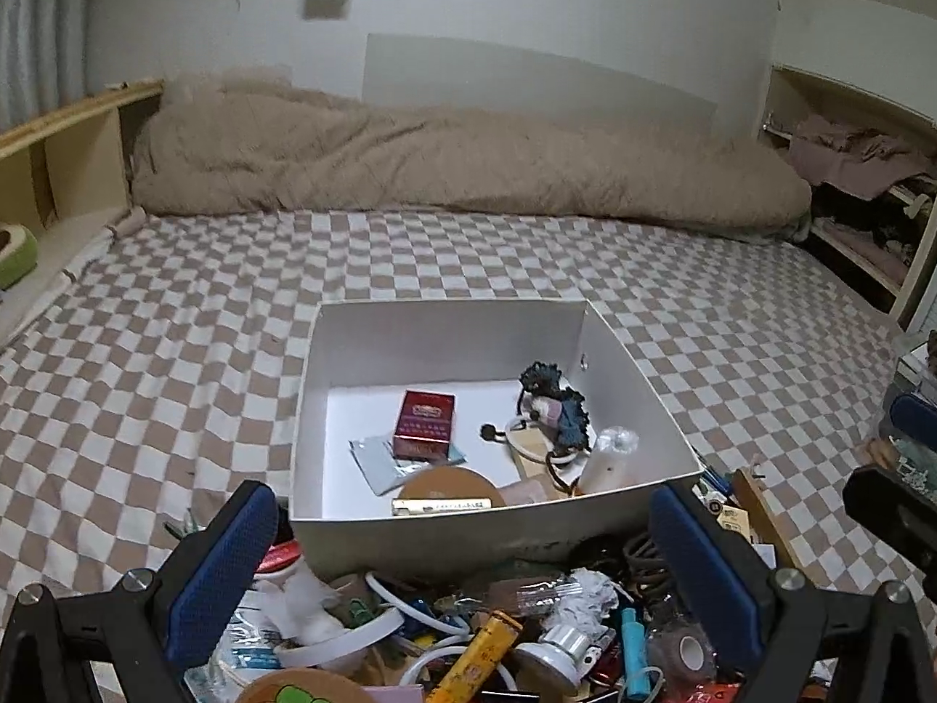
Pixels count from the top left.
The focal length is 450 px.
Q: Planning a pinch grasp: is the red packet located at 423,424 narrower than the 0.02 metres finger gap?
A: No.
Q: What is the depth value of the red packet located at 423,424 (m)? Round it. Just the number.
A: 0.44
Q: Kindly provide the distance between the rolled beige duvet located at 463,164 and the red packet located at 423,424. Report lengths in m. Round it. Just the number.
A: 0.73
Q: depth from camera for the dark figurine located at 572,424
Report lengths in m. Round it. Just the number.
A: 0.47
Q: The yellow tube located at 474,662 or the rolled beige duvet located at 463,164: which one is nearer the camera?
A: yellow tube
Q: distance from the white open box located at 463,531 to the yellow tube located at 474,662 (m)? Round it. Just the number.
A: 0.09
